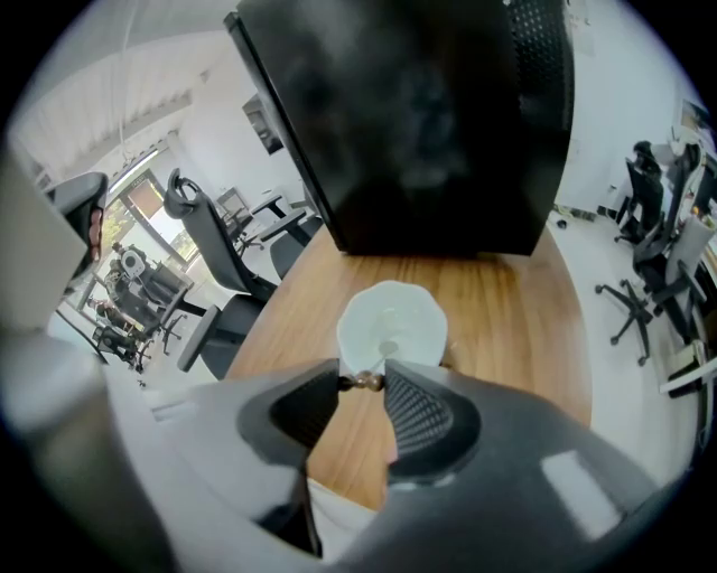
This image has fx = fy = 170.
the point at (491, 271) z distance from camera = 24 centimeters.
the point at (233, 375) distance from lens = 26 centimeters.
greater camera distance (the point at (249, 165), the point at (390, 147)) = The point at (249, 165).
the point at (292, 309)/the point at (307, 178) farther from lens = The point at (292, 309).
true distance the point at (491, 271) to the point at (292, 309) = 37 centimeters.
camera depth of the point at (388, 261) = 33 centimeters.
